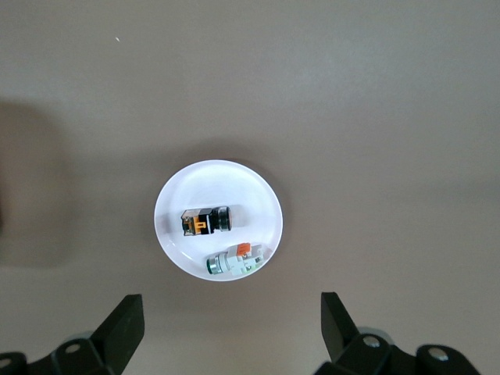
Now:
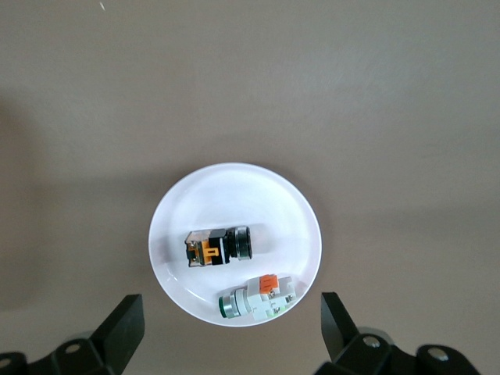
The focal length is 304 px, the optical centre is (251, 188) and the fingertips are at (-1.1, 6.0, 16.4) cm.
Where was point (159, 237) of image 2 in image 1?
[162, 213]
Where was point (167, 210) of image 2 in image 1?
[168, 194]
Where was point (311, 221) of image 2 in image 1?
[276, 204]
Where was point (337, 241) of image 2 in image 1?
[296, 218]
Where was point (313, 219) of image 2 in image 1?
[277, 203]
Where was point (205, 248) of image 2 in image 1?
[195, 222]
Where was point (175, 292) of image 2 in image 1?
[174, 255]
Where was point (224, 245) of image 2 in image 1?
[209, 220]
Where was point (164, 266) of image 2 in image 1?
[166, 236]
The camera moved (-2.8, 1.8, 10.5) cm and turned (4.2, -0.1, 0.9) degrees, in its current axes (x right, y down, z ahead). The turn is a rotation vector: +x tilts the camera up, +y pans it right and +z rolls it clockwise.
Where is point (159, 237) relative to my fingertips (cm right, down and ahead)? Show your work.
Same point in image 1: (162, 213)
Lens distortion: small
With the camera's turn undone = (162, 213) rotated by (-4.2, 0.1, -0.9) degrees = (162, 237)
Disparity in x = 162 - 159 = 3 px, too small to triangulate
Depth by eye ~ 32.8 cm
Right of the camera = (x - centre x) * depth / focal length = (159 - 251) * 32.8 / 304 = -9.9 cm
Down from the camera = (y - centre y) * depth / focal length = (237 - 188) * 32.8 / 304 = 5.3 cm
Offset = (right, down, depth) - fingertips = (-9.9, 5.3, 32.8) - (-1.1, 6.0, 16.4) = (-8.8, -0.7, 16.4) cm
Between the fingers? no
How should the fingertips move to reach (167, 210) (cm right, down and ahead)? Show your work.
Same point in image 1: (168, 194)
Lens distortion: small
With the camera's turn undone = (168, 194) rotated by (-4.2, 0.1, -0.9) degrees = (168, 218)
Disparity in y = 218 - 210 = 8 px, too small to triangulate
Depth by eye ~ 32.3 cm
Right of the camera = (x - centre x) * depth / focal length = (167 - 251) * 32.3 / 304 = -8.9 cm
Down from the camera = (y - centre y) * depth / focal length = (210 - 188) * 32.3 / 304 = 2.3 cm
Offset = (right, down, depth) - fingertips = (-8.9, 2.3, 32.3) - (-1.1, 6.0, 16.4) = (-7.8, -3.7, 15.9) cm
Between the fingers? no
